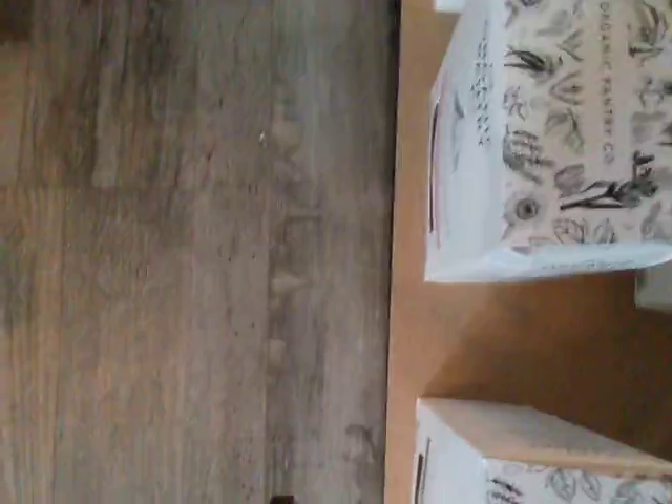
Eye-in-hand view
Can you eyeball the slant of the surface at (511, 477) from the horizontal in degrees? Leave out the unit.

15

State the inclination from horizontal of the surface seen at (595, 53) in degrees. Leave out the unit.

8

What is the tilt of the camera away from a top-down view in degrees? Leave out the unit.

6

